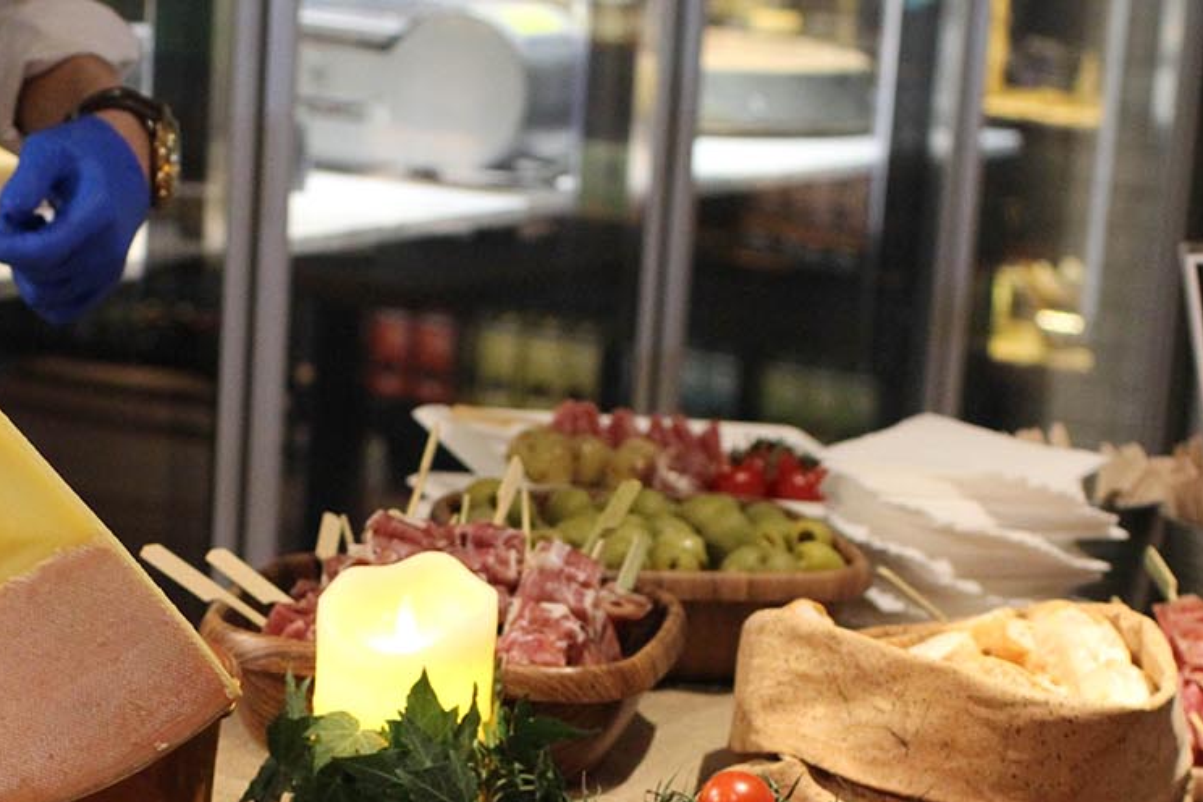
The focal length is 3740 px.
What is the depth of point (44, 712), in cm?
146.6
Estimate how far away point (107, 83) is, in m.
2.000
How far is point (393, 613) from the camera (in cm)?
168.8
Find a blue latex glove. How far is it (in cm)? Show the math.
Position in the image: (73, 217)
Endpoints: (34, 311), (102, 120)
Span in the image = √((102 - 34)² + (311 - 120)²) = 203 px
True span ≈ 9.9 cm
Depth = focal length · true span / span in the image = 3740 · 9.9 / 203 = 182.4 cm
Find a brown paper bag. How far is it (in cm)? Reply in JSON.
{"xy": [985, 757], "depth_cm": 170.0}
